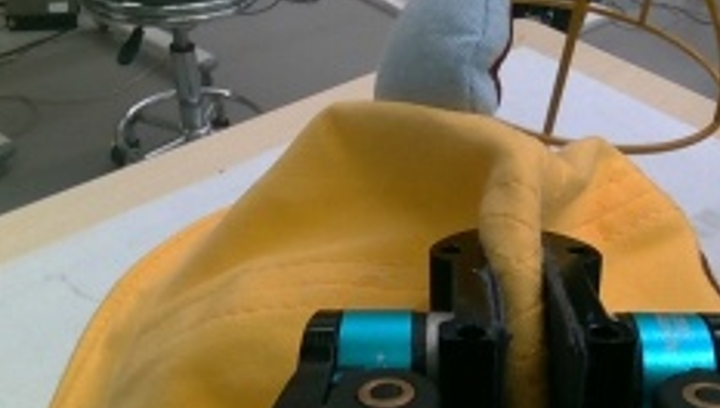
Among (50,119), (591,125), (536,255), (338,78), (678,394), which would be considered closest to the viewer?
(678,394)

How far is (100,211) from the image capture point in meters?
0.506

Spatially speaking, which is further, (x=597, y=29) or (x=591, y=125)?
(x=597, y=29)

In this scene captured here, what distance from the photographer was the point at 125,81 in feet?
6.279

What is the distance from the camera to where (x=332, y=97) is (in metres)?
0.665

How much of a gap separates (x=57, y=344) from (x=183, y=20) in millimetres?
894

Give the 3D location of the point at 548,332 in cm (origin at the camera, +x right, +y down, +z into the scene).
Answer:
(2.7, 1.8, 9.1)

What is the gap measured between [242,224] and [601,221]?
92 millimetres

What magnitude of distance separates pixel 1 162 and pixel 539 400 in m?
1.667

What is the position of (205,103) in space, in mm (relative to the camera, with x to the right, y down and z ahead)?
(-343, -225, 1607)

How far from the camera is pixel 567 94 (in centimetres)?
67.7

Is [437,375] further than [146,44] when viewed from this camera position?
No

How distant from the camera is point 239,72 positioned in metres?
1.997

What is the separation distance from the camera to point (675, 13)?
8.658 feet

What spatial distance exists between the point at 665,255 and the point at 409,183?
6.5cm

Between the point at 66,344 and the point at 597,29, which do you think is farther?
the point at 597,29

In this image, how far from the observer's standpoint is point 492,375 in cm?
7.8

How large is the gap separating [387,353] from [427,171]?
8.6 centimetres

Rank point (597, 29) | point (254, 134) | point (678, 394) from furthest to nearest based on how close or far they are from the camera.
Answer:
point (597, 29), point (254, 134), point (678, 394)

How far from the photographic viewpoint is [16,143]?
5.459 ft

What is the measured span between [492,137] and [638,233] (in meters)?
0.045

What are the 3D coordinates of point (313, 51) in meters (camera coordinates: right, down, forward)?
(-0.132, -0.464, 2.129)

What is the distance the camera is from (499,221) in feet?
0.363
